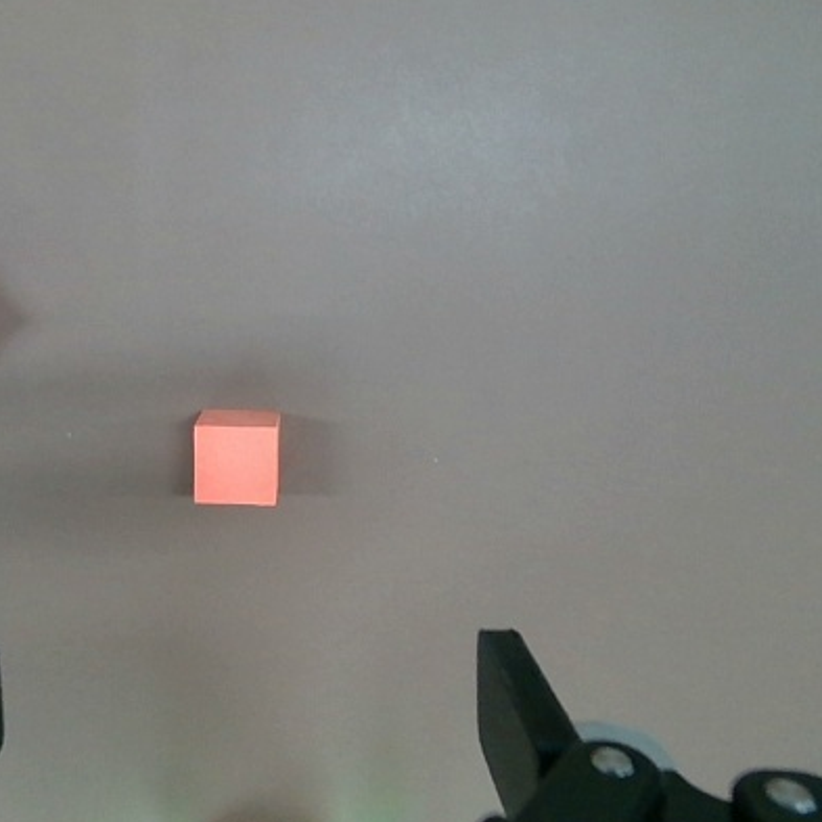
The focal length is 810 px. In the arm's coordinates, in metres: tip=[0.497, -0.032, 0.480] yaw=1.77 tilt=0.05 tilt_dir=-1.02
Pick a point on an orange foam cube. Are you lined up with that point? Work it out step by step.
Orange foam cube: at (235, 438)
Where the gripper would land: (302, 346)
Error right in the picture ≈ -0.048 m
Error up in the picture ≈ -0.061 m
Picture right, in the arm's axes = (cos(yaw), sin(yaw)) = (cos(1.77), sin(1.77)) = (-0.198, 0.980)
Picture up, in the arm's axes = (-sin(yaw), cos(yaw)) = (-0.980, -0.198)
Move = error right × picture right + error up × picture up = -0.048 × (-0.198, 0.980) + (-0.061) × (-0.980, -0.198) = (0.069, -0.035) m
Target = tip + move = (0.497, -0.032) + (0.069, -0.035) = (0.566, -0.067) m
Length of the move = √(0.069² + (-0.035)²) = 0.077 m
Lined up (within 0.02 m)? 0.077 ≥ 0.02, so no
